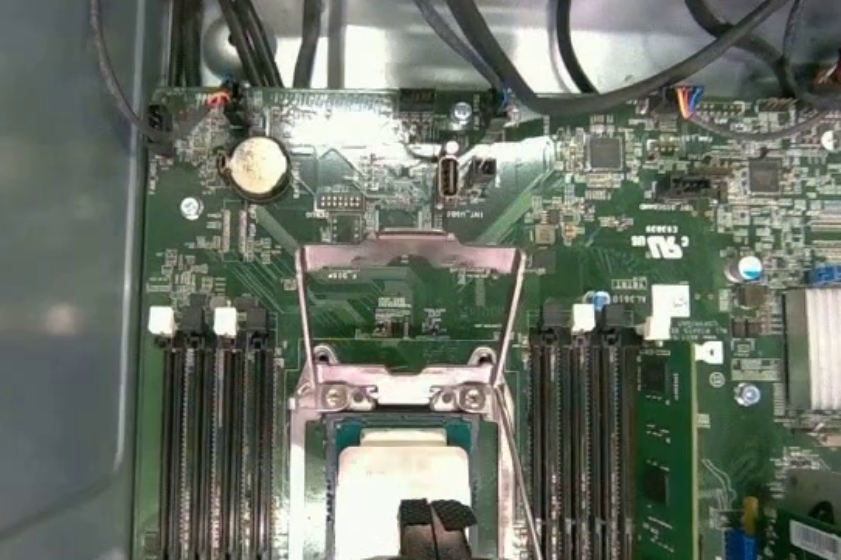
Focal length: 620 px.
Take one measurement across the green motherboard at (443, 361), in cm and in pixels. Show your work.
Actual size ≈ 22.5 cm
Edges: (140, 361), (785, 361)
Size in the image = 785 - 140 = 645 px
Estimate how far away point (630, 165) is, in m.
0.220
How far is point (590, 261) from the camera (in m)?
0.217
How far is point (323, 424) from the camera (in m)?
0.207
